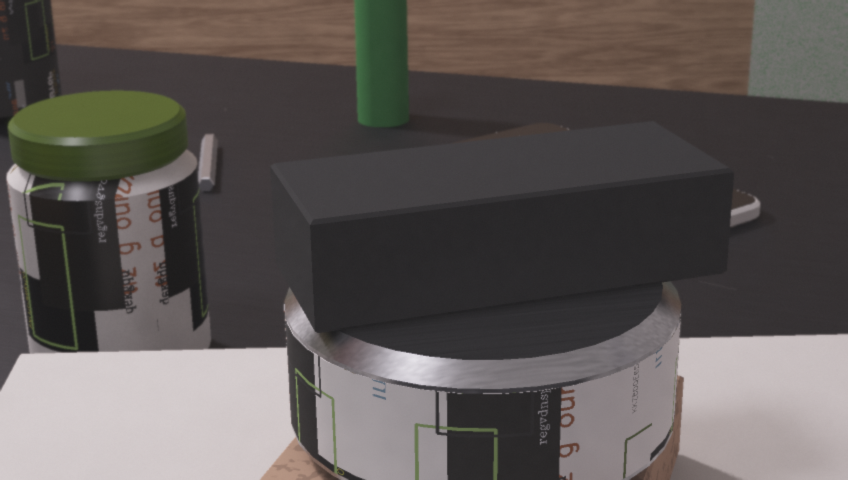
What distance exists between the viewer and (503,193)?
0.276m

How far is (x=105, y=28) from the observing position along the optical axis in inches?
121.27

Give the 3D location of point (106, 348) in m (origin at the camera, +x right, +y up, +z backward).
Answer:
(-0.108, -0.037, -0.470)

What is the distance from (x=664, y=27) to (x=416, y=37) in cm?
57.5

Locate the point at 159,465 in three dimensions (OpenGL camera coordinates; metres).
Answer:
(-0.064, -0.055, -0.336)

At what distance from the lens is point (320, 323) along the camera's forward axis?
271 mm

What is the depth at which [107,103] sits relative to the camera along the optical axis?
48.2 centimetres

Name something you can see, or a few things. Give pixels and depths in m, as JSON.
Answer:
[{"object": "can", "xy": [491, 390], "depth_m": 0.259}]

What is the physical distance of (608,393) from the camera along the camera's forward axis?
26.7 cm

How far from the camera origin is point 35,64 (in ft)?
2.550

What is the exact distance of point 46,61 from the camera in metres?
0.785

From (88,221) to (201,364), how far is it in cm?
9.2

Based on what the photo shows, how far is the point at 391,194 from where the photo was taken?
27.6 cm

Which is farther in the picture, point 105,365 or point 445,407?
point 105,365

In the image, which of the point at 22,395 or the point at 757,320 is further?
the point at 757,320

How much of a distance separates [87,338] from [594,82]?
2832mm

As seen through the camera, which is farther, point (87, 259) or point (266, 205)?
point (266, 205)

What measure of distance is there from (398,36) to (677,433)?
18.00 inches
